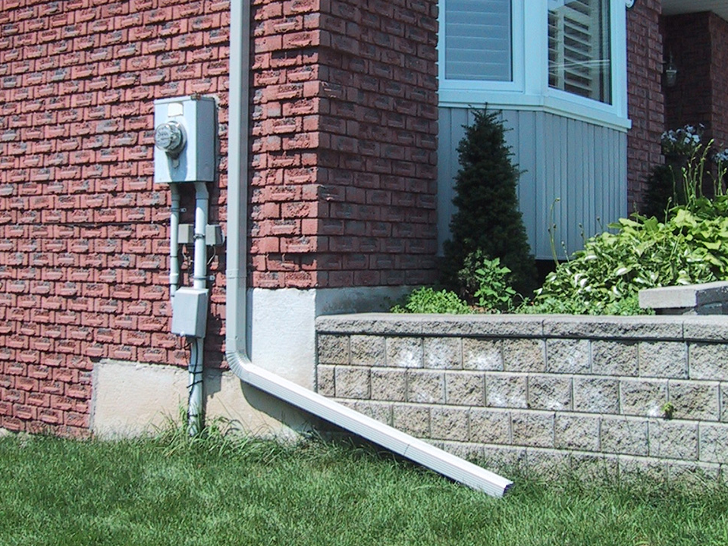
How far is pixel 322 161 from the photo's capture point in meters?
5.33

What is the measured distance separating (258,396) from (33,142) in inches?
101

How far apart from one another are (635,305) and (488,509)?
5.80ft

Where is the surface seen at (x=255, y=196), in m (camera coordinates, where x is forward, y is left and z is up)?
(5.47, 0.63, 0.44)

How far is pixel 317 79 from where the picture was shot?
17.4 feet

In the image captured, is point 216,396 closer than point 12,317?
Yes

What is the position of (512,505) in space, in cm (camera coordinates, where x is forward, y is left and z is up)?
(422, -66, -104)

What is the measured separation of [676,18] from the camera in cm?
1124

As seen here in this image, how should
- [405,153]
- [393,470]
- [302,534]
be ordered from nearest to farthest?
[302,534]
[393,470]
[405,153]

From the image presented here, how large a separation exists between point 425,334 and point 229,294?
1.20 meters

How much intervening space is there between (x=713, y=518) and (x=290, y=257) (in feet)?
8.52

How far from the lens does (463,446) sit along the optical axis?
16.2 feet

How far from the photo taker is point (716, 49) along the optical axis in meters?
11.1

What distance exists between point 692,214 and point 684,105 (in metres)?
4.84

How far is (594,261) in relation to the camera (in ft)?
19.4

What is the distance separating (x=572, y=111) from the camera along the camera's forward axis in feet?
23.5

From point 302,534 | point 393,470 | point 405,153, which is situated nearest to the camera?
point 302,534

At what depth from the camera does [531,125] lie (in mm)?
6790

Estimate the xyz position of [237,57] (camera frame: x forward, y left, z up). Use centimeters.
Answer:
(543, 73, 125)

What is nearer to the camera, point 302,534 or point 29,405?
point 302,534

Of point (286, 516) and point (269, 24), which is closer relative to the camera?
point (286, 516)

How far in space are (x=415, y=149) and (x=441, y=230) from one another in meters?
0.64

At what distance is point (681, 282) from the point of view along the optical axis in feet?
18.4
